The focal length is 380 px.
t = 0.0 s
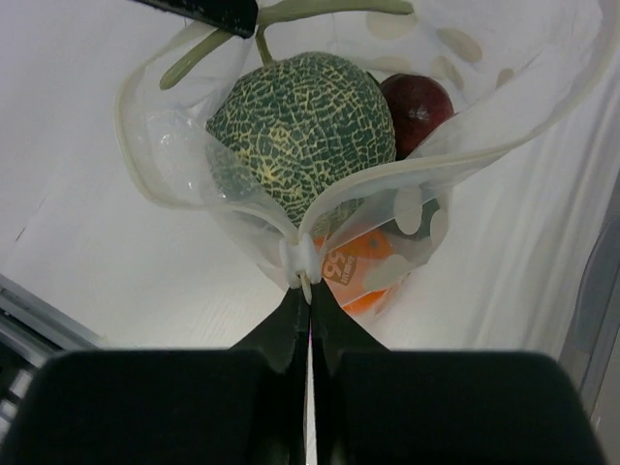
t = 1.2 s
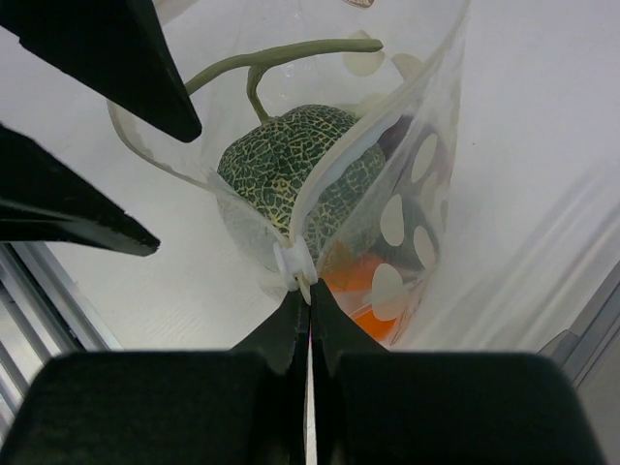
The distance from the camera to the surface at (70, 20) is 11.7 centimeters.
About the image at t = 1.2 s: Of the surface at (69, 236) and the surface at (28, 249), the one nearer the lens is the surface at (69, 236).
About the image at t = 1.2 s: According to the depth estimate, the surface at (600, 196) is 35.2 centimeters from the camera.
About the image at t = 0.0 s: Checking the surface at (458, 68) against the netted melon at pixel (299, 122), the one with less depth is the netted melon at pixel (299, 122).
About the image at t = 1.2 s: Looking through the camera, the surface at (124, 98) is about 14.5 centimeters away.
